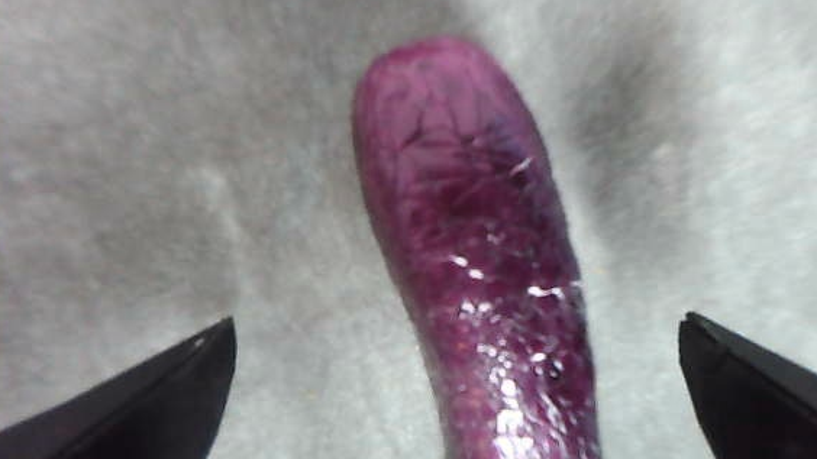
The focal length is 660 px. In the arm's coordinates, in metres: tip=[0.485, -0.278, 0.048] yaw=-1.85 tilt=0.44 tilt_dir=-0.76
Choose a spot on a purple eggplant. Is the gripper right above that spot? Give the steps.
Purple eggplant: at (464, 204)
Going straight down, the gripper lands at: (459, 337)
Error right in the picture ≈ -0.001 m
Error up in the picture ≈ 0.027 m
Picture right, in the arm's axes = (cos(yaw), sin(yaw)) = (cos(-1.85), sin(-1.85)) = (-0.276, -0.961)
Picture up, in the arm's axes = (-sin(yaw), cos(yaw)) = (0.961, -0.276)
Move = error right * picture right + error up * picture up = -0.001 * (-0.276, -0.961) + 0.027 * (0.961, -0.276) = (0.026, -0.006) m
Goal = tip + move = (0.485, -0.278) + (0.026, -0.006) = (0.511, -0.284) m
Distance to move = sqrt(0.026^2 + (-0.006)^2) = 0.027 m
Lined up (within 0.02 m)? 0.027 >= 0.02, so no
